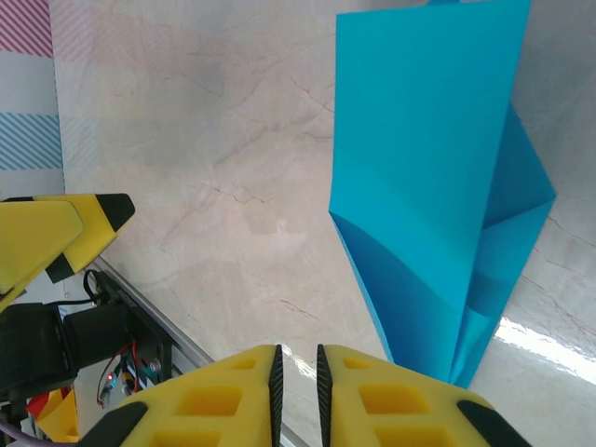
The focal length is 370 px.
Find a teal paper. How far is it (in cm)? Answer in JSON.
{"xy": [413, 165], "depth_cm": 14.4}
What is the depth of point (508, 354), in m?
0.147
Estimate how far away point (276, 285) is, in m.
0.245
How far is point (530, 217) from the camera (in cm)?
13.3
